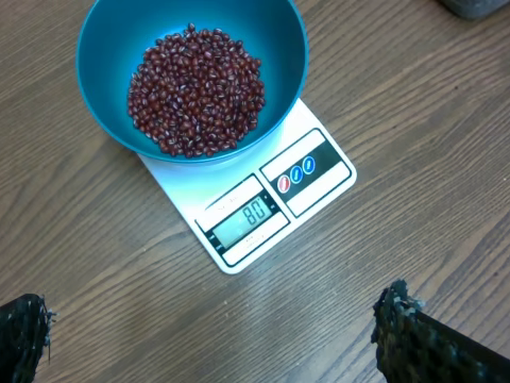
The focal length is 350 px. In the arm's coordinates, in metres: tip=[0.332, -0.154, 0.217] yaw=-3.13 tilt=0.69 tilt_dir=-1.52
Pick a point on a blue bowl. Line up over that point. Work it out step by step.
Blue bowl: at (126, 22)
Spot straight below the gripper: (221, 286)
Offset right in the image ≈ -0.079 m
Offset up in the image ≈ 0.213 m
Image right, in the arm's axes = (cos(yaw), sin(yaw)) = (cos(-3.13), sin(-3.13)) = (-1.000, -0.012)
Image up, in the arm's axes = (-sin(yaw), cos(yaw)) = (0.012, -1.000)
Move = offset right × image right + offset up × image up = -0.079 × (-1.000, -0.012) + 0.213 × (0.012, -1.000) = (0.082, -0.212) m
Target = tip + move = (0.332, -0.154) + (0.082, -0.212) = (0.414, -0.366) m
Distance to move = √(0.082² + (-0.212)²) = 0.227 m
Lined up already (within 0.02 m)? 0.227 ≥ 0.02, so no
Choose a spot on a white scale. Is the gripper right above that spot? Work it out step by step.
White scale: at (245, 198)
Spot straight below the gripper: (221, 286)
Offset right in the image ≈ 0.022 m
Offset up in the image ≈ 0.077 m
Image right, in the arm's axes = (cos(yaw), sin(yaw)) = (cos(-3.13), sin(-3.13)) = (-1.000, -0.012)
Image up, in the arm's axes = (-sin(yaw), cos(yaw)) = (0.012, -1.000)
Move = offset right × image right + offset up × image up = 0.022 × (-1.000, -0.012) + 0.077 × (0.012, -1.000) = (-0.021, -0.077) m
Target = tip + move = (0.332, -0.154) + (-0.021, -0.077) = (0.311, -0.231) m
Distance to move = √((-0.021)² + (-0.077)²) = 0.080 m
Lined up (within 0.02 m)? 0.080 ≥ 0.02, so no
